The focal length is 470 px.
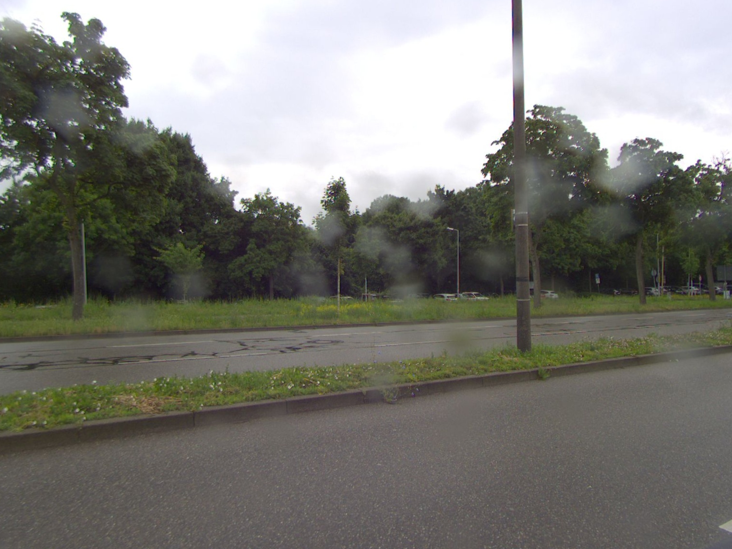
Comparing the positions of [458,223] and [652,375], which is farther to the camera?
[458,223]

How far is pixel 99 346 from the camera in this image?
1061 cm

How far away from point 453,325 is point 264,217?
24.5 m

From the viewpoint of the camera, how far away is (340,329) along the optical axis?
15586 mm

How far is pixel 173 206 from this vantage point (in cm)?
3580

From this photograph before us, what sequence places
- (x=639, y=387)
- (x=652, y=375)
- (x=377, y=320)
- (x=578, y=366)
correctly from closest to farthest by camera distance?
(x=639, y=387) → (x=652, y=375) → (x=578, y=366) → (x=377, y=320)

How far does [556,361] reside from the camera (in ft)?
25.7

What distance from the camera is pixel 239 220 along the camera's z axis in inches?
1546

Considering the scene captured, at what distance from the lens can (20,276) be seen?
34.8 metres

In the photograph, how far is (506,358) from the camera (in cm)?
763

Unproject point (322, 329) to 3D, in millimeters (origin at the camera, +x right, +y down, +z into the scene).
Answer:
(-1507, 1789, 15968)

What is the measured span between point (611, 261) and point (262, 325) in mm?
63086

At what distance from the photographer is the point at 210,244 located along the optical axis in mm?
38396

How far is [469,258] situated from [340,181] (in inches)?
1502

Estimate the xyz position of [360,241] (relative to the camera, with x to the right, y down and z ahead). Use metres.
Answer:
(-0.46, -2.23, 33.48)

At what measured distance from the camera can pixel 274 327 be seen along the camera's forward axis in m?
17.9

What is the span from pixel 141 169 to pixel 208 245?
26.0 m

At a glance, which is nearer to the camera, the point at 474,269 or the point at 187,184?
the point at 187,184

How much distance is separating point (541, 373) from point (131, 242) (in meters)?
33.7

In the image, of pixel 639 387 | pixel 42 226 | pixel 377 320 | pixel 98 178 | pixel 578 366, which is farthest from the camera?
pixel 42 226

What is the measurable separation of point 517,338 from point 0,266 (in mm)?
43559

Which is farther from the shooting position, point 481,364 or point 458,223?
point 458,223

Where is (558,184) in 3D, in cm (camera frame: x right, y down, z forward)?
(1214, -547, 3093)
